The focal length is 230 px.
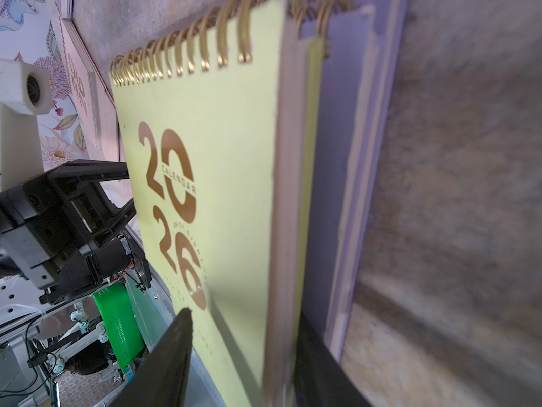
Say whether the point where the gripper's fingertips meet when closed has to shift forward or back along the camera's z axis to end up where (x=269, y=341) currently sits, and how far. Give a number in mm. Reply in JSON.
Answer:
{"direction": "back", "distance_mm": 20}

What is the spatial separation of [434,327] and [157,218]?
14.2 cm

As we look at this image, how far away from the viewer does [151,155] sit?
0.381ft

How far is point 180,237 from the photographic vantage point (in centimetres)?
11.5

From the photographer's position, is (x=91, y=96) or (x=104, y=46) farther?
(x=91, y=96)

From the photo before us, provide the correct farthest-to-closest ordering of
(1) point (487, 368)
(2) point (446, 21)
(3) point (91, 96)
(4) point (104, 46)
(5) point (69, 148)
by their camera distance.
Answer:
(5) point (69, 148) > (3) point (91, 96) > (4) point (104, 46) > (1) point (487, 368) > (2) point (446, 21)

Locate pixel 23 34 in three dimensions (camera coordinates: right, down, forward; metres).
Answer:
(-0.577, -0.367, 0.445)

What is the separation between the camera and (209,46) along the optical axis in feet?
0.19

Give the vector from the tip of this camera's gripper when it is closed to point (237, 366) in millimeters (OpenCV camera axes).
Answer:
(-3, 16, 0)

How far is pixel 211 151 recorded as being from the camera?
0.07 meters

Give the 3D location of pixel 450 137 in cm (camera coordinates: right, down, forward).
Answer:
(4.9, -1.7, 6.9)

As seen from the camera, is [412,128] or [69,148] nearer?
[412,128]

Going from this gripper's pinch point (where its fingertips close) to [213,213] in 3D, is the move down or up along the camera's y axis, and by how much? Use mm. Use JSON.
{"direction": "up", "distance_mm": 44}

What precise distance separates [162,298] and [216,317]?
1.146 ft

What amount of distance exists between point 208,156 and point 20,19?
762 millimetres

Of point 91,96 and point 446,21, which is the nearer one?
point 446,21

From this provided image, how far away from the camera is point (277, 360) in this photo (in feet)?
0.26

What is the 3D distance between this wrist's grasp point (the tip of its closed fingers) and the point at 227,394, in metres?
0.05

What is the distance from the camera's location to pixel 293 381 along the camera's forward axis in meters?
0.09

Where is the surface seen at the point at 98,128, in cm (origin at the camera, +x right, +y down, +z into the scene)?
(-29.1, -11.8, 34.4)

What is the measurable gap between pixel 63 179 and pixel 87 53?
250mm

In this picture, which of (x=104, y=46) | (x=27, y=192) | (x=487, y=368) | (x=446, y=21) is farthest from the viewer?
(x=104, y=46)

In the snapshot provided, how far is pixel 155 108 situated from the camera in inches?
3.69

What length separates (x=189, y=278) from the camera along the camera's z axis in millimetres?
119

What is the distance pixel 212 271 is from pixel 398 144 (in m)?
0.08

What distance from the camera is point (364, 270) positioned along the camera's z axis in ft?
0.33
